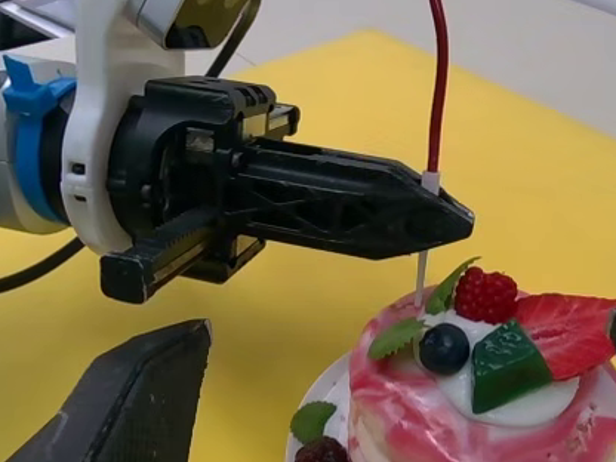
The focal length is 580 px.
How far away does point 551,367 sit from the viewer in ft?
0.509

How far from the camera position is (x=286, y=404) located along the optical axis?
0.243m

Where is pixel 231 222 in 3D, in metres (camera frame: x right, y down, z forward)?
(-0.023, -0.002, 0.179)

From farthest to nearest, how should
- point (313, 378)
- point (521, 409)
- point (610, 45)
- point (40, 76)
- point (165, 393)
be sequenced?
point (610, 45) → point (313, 378) → point (40, 76) → point (521, 409) → point (165, 393)

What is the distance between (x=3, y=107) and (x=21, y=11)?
919 millimetres

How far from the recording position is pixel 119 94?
177 millimetres

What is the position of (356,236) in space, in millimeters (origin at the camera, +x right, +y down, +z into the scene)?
(15, 2, 172)

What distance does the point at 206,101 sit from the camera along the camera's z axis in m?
0.173

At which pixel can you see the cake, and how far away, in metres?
(490, 410), 0.155 metres

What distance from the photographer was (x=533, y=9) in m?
0.643

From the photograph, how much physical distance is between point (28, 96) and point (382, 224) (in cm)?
11.5

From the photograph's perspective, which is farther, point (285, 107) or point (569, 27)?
point (569, 27)

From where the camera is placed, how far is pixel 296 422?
0.221 meters

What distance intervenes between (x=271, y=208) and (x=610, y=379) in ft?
0.370

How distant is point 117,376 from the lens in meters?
0.075

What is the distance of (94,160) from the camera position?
17.6cm

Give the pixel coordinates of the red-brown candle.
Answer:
(440, 68)

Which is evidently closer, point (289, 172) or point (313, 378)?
point (289, 172)
